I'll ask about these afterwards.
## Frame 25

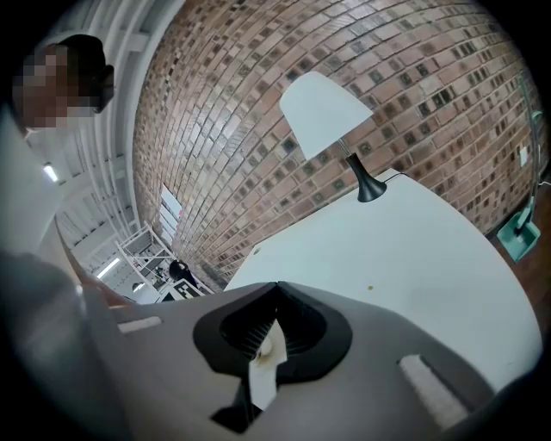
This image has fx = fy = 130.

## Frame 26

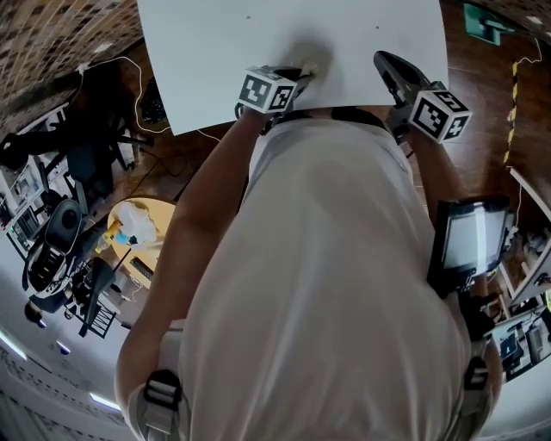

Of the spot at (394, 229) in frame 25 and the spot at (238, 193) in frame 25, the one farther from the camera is the spot at (238, 193) in frame 25.
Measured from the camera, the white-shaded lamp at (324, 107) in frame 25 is 22.1 centimetres away.
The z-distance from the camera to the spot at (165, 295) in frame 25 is 15.9 centimetres.
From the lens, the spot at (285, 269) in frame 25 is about 37.6 centimetres away.
